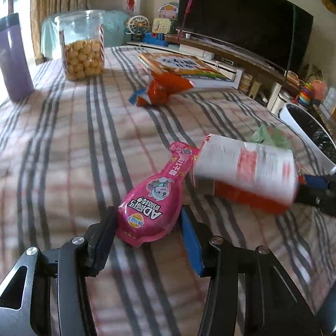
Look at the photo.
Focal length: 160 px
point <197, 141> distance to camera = 18.4 centimetres.
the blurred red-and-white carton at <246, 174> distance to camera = 10.4 centimetres.
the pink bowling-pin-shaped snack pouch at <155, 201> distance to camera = 11.1 centimetres.
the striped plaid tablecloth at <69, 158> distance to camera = 14.3 centimetres.
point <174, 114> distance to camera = 20.8 centimetres.
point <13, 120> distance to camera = 17.3 centimetres.
